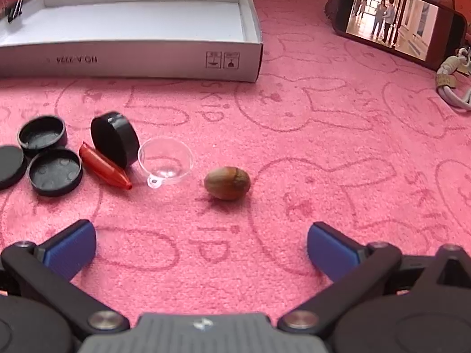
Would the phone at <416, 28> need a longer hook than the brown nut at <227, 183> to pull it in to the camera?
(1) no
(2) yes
2
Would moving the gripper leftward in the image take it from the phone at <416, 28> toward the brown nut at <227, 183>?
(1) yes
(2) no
1
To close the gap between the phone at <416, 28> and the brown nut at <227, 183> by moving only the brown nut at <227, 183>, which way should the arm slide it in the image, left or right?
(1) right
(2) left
1
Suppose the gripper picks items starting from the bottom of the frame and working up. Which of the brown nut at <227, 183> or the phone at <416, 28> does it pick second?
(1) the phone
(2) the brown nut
1
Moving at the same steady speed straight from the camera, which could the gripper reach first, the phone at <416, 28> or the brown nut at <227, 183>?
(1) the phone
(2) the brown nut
2
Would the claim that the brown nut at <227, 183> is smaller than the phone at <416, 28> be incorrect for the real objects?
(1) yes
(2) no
2
